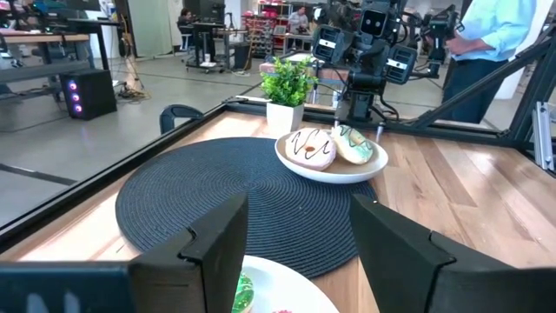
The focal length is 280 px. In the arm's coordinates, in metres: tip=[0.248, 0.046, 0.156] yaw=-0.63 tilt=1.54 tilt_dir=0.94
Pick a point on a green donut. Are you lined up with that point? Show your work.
Green donut: at (244, 290)
Spot straight below the gripper: below the picture
Gap right in the picture ≈ -0.035 m
Gap up in the picture ≈ 0.088 m
Picture right, in the arm's axes = (cos(yaw), sin(yaw)) = (cos(-0.63), sin(-0.63)) = (0.808, -0.589)
Picture up, in the arm's axes = (-sin(yaw), cos(yaw)) = (0.589, 0.808)
Move = gap right × picture right + gap up × picture up = -0.035 × (0.808, -0.589) + 0.088 × (0.589, 0.808) = (0.024, 0.092) m
Target = tip + move = (0.248, 0.046) + (0.024, 0.092) = (0.272, 0.138) m
Distance to move = √(0.024² + 0.092²) = 0.095 m
Lined up (within 0.02 m)? 0.095 ≥ 0.02, so no
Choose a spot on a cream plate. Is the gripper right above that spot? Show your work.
Cream plate: at (331, 176)
Spot straight below the gripper: below the picture
Gap right in the picture ≈ 0.070 m
Gap up in the picture ≈ 0.287 m
Picture right, in the arm's axes = (cos(yaw), sin(yaw)) = (cos(-0.63), sin(-0.63)) = (0.808, -0.589)
Picture up, in the arm's axes = (-sin(yaw), cos(yaw)) = (0.589, 0.808)
Move = gap right × picture right + gap up × picture up = 0.070 × (0.808, -0.589) + 0.287 × (0.589, 0.808) = (0.226, 0.191) m
Target = tip + move = (0.248, 0.046) + (0.226, 0.191) = (0.474, 0.237) m
Distance to move = √(0.226² + 0.191²) = 0.296 m
Lined up (within 0.02 m)? 0.296 ≥ 0.02, so no
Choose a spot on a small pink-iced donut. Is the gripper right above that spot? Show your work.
Small pink-iced donut: at (309, 143)
Spot straight below the gripper: below the picture
Gap right in the picture ≈ 0.043 m
Gap up in the picture ≈ 0.370 m
Picture right, in the arm's axes = (cos(yaw), sin(yaw)) = (cos(-0.63), sin(-0.63)) = (0.808, -0.589)
Picture up, in the arm's axes = (-sin(yaw), cos(yaw)) = (0.589, 0.808)
Move = gap right × picture right + gap up × picture up = 0.043 × (0.808, -0.589) + 0.370 × (0.589, 0.808) = (0.253, 0.274) m
Target = tip + move = (0.248, 0.046) + (0.253, 0.274) = (0.501, 0.320) m
Distance to move = √(0.253² + 0.274²) = 0.373 m
Lined up (within 0.02 m)? 0.373 ≥ 0.02, so no
